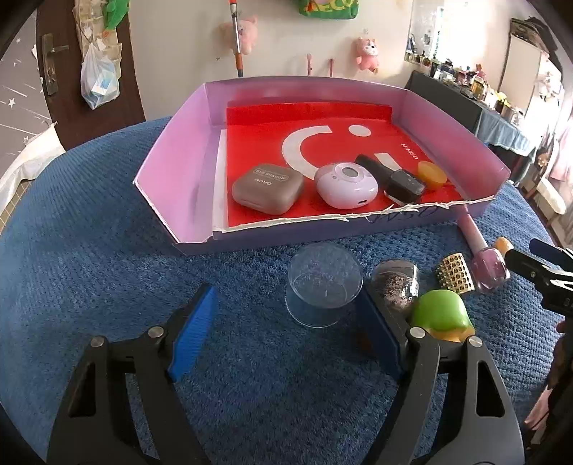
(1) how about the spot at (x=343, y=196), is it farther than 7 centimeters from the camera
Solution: Yes.
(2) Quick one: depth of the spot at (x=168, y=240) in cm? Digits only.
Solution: 15.5
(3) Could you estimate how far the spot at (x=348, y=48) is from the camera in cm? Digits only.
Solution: 97.0
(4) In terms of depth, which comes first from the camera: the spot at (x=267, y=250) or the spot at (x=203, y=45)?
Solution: spot at (x=267, y=250)
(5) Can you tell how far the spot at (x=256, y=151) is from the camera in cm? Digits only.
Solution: 23.3
